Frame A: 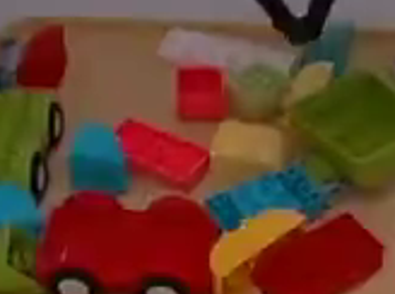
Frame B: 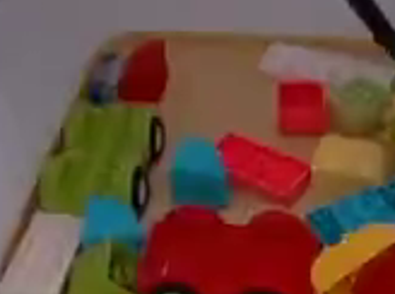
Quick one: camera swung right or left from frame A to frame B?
left

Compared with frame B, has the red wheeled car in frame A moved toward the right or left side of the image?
left

